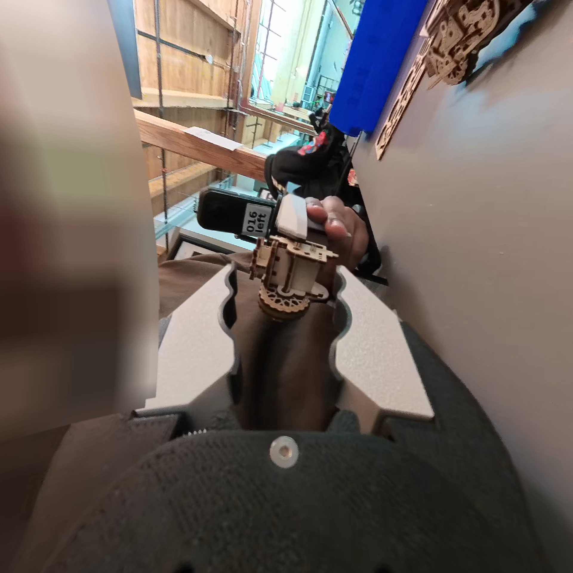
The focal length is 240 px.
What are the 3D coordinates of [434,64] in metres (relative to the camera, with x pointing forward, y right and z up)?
(0.208, 0.128, 0.192)

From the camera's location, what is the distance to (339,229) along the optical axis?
17.9cm

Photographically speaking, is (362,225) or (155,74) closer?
(362,225)

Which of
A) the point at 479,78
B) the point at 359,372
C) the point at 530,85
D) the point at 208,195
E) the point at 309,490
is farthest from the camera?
the point at 208,195

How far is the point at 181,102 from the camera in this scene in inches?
143.87

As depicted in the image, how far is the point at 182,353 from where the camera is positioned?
0.077 meters

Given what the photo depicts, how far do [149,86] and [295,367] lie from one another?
4491mm

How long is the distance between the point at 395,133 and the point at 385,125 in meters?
0.089

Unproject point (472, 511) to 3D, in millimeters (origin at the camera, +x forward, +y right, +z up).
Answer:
(42, 33, -40)

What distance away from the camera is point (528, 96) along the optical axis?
12.6cm

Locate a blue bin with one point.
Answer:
(372, 62)

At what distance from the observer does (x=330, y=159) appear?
120.8 cm

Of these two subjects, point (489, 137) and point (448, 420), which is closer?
point (448, 420)

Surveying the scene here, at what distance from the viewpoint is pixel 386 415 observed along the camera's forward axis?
6.2 cm

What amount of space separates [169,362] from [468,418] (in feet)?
0.272

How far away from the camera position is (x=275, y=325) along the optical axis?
282 mm

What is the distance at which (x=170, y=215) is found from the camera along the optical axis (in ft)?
14.401

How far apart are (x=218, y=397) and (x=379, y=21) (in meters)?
0.656
